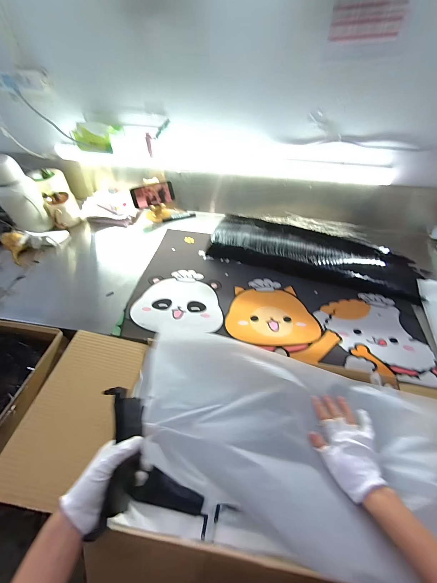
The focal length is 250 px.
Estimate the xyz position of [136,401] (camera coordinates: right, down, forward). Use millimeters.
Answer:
(-147, 197, 443)

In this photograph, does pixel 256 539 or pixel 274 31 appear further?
pixel 274 31

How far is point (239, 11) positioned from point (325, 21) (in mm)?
231

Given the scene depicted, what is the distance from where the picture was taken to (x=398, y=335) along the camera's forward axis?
640 millimetres

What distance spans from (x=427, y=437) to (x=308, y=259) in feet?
1.619

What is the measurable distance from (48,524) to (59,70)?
1.152m

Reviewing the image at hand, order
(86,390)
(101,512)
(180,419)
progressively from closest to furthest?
1. (101,512)
2. (180,419)
3. (86,390)

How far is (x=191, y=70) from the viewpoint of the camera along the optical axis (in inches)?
30.19

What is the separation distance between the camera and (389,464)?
432mm

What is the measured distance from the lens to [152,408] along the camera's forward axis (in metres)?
0.449

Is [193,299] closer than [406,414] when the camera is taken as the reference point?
No

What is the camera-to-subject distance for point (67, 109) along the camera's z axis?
846 millimetres

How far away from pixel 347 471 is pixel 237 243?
2.029 feet

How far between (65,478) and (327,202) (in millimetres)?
1104

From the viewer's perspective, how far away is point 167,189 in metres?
0.937

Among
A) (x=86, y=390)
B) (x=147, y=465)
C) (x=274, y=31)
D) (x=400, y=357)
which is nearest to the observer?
(x=147, y=465)

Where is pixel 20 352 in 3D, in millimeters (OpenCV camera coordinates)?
(-540, 166, 672)

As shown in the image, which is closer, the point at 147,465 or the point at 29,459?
the point at 147,465

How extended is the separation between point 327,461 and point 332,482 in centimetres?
2.9

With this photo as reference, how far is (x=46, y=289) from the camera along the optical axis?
3.003 feet

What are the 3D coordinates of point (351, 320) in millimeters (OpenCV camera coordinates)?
(362, 79, 670)

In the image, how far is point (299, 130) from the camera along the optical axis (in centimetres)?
80.7

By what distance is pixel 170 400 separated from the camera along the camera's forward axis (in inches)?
17.86
